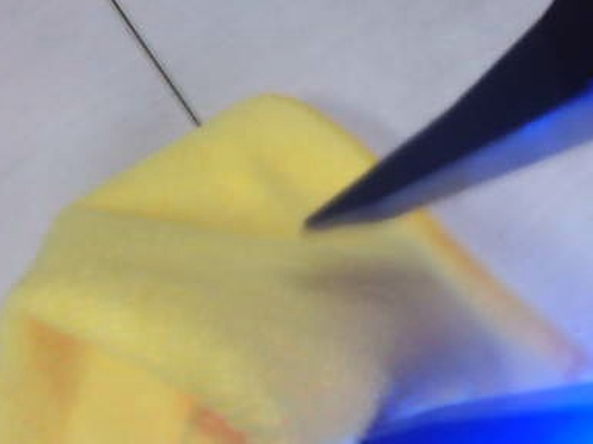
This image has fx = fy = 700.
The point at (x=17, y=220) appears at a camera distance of 10.9 in.
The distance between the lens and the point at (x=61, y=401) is 9.7 in.
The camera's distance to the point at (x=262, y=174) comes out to 10.1 in.
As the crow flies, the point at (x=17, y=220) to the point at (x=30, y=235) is 0.3 in.
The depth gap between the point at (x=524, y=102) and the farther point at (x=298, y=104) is 6.0 in.
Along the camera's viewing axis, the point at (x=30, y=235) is 10.9 in out.
